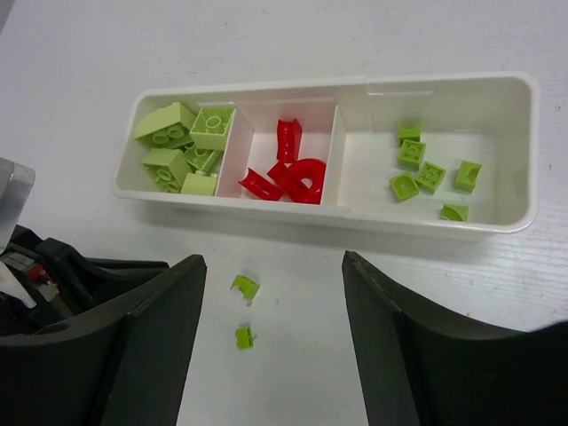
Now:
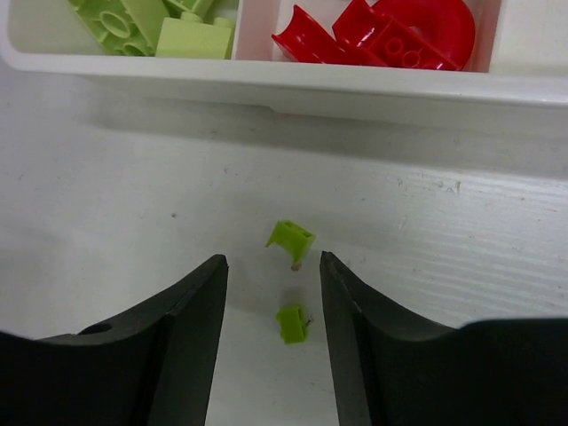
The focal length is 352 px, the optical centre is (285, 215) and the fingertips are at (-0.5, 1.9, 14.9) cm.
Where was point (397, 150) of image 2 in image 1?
[303, 238]
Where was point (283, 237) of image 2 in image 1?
[240, 284]
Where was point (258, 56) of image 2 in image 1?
[229, 192]
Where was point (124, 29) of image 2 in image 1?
[168, 177]
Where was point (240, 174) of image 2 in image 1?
[221, 250]
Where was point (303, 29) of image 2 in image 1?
[254, 178]
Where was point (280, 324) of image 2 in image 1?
[237, 337]
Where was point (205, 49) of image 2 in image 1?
[204, 188]
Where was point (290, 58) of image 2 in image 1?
[248, 191]
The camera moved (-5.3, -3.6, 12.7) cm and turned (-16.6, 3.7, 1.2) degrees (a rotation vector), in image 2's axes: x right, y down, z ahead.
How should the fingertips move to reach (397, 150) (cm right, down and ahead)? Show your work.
In image 1: (303, 238)
Lens distortion: small
Corrected for the turn = (303, 238) rotated by (16.6, -3.7, -1.2) degrees = (280, 134)
Parallax in x = 280 - 397 = -117 px
Pixels from centre = 280 - 285 = -5 px
Depth = (focal length * move right - pixels from centre * move ahead) / parallax = (352 * (-5.3) - (-5) * 12.7) / (-117) = (-1865.6 - (-63.5)) / (-117) = -1802.1 / (-117) = 15.4 cm
Right of the camera = (x - centre x) * depth / focal length = (397 - 285) * 15.4 / 352 = 4.9 cm
Down from the camera = (y - centre y) * depth / focal length = (150 - 215) * 15.4 / 352 = -2.8 cm
From the fingertips = (right, down, depth) - fingertips = (4.9, -2.8, 15.4) - (-0.5, 1.9, 14.9) = (5.4, -4.7, 0.5) cm
Between the fingers? no
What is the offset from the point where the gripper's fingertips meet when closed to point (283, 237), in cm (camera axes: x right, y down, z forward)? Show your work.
In image 1: (240, 284)
Lens distortion: small
Corrected for the turn = (240, 284) rotated by (16.6, -3.7, -1.2) degrees = (218, 182)
Parallax in x = 218 - 283 = -65 px
Pixels from centre = 218 - 285 = -67 px
Depth = (focal length * move right - pixels from centre * move ahead) / parallax = (352 * (-5.3) - (-67) * 12.7) / (-65) = (-1865.6 - (-850.9)) / (-65) = -1014.7 / (-65) = 15.6 cm
Right of the camera = (x - centre x) * depth / focal length = (283 - 285) * 15.6 / 352 = -0.1 cm
Down from the camera = (y - centre y) * depth / focal length = (237 - 215) * 15.6 / 352 = 1.0 cm
From the fingertips = (right, down, depth) - fingertips = (-0.1, 1.0, 15.6) - (-0.5, 1.9, 14.9) = (0.4, -0.9, 0.7) cm
Between the fingers? maybe
